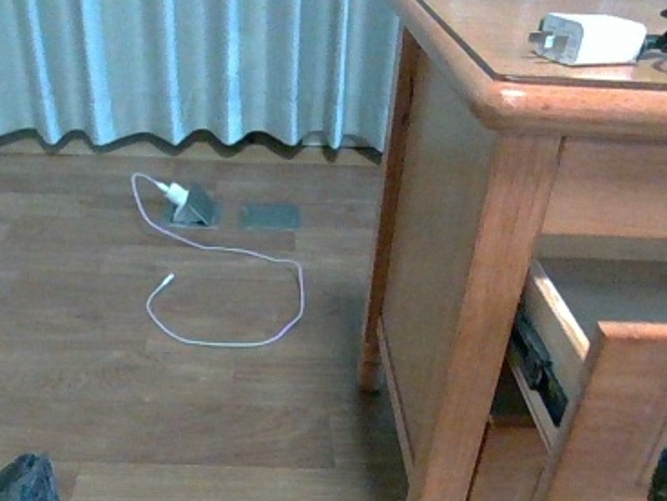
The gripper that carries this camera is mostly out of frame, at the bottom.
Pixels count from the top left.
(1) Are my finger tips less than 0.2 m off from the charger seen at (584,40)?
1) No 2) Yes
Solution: 1
